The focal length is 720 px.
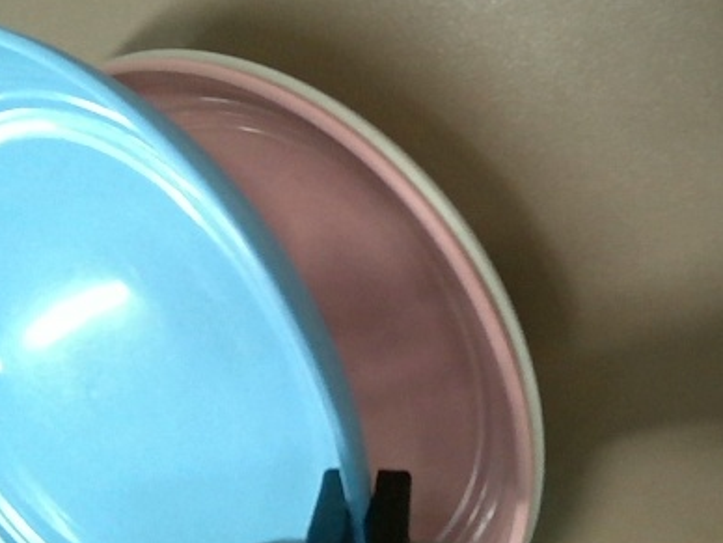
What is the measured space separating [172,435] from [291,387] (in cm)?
4.7

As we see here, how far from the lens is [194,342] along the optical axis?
0.19 meters

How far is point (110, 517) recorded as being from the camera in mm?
226

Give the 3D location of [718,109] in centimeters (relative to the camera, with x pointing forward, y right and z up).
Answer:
(14.8, 7.6, 3.5)

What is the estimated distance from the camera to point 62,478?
23.1cm

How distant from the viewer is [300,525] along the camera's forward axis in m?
0.19

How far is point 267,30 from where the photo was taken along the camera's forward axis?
0.20 meters

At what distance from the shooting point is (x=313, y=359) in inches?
5.66

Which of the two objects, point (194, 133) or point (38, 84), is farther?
point (194, 133)

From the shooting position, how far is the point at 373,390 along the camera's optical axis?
8.07 inches

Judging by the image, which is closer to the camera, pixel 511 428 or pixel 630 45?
pixel 630 45

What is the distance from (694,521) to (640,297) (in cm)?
6.3

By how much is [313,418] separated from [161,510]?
69mm

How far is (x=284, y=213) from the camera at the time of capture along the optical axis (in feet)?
0.68

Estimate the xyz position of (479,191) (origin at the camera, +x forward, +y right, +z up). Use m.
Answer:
(0.183, 0.030, 0.021)

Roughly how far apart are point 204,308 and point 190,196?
3.1 centimetres

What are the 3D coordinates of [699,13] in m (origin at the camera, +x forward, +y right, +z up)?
(0.144, 0.071, 0.054)

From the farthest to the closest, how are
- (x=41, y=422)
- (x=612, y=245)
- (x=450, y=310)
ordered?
(x=41, y=422)
(x=450, y=310)
(x=612, y=245)

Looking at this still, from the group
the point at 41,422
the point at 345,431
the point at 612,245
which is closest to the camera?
the point at 345,431

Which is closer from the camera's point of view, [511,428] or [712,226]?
[712,226]

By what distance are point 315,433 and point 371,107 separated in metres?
0.09

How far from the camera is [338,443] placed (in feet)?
0.48

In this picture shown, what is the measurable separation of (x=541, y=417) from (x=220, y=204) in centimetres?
9.4
